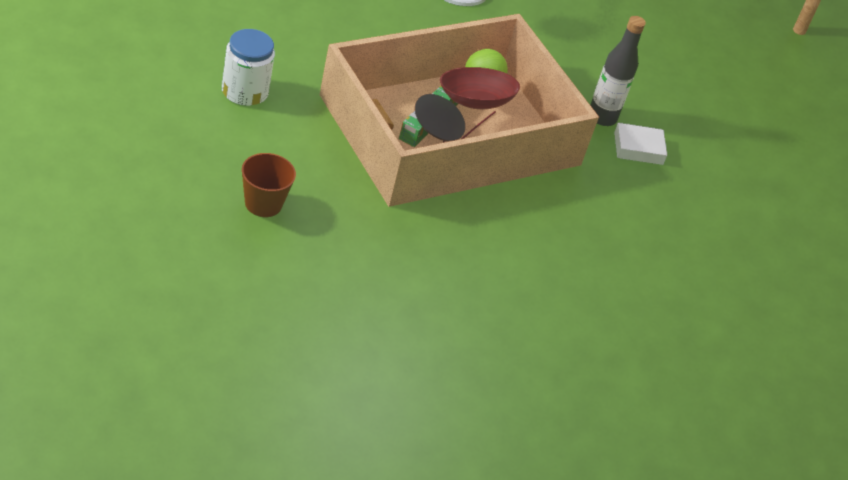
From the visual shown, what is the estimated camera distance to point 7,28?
2776 millimetres

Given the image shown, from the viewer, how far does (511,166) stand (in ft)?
8.934

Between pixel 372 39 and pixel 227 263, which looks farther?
pixel 372 39

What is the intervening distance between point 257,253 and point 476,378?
1.373 ft

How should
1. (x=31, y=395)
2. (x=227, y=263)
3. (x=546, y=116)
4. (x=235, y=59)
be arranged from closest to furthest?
1. (x=31, y=395)
2. (x=227, y=263)
3. (x=235, y=59)
4. (x=546, y=116)

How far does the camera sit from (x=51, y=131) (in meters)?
2.614

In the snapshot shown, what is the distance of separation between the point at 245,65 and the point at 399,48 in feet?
0.979

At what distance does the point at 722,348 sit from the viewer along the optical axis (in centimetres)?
256.4

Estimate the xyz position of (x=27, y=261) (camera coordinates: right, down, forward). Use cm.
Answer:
(-62.4, 3.4, 240.4)

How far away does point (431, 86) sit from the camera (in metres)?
2.889

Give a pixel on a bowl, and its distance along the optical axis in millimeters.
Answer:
[479,87], 2786 millimeters

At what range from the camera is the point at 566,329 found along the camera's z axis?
8.286 feet

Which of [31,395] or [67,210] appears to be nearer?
[31,395]

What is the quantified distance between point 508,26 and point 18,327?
111.0cm

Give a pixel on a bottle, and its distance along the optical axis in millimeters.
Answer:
[618,75], 2823 millimeters

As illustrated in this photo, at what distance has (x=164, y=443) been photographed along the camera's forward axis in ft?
7.270

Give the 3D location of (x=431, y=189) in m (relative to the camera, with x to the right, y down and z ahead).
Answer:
(0.013, -0.088, 2.665)

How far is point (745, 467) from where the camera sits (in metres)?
2.395

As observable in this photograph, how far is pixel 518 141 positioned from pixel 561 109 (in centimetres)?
17.8
